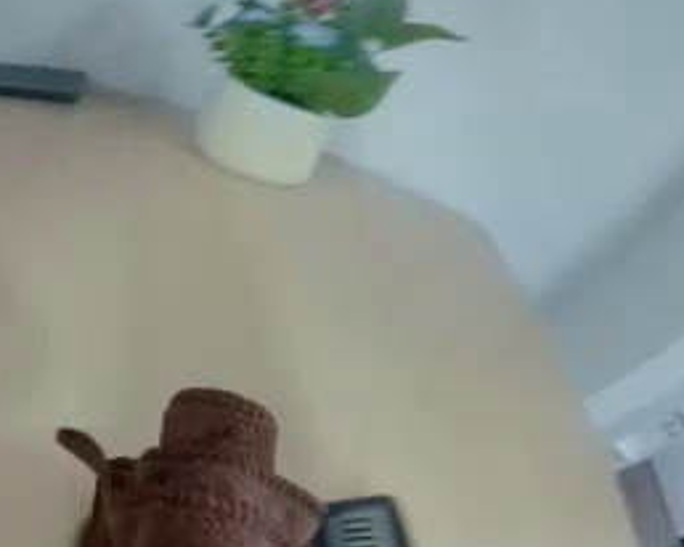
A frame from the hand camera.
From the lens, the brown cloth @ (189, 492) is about 8 centimeters away.
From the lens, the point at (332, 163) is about 56 centimeters away.
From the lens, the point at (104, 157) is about 31 centimeters away.
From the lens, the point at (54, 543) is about 10 centimeters away.
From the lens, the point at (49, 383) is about 15 centimeters away.
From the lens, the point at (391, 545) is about 15 centimeters away.
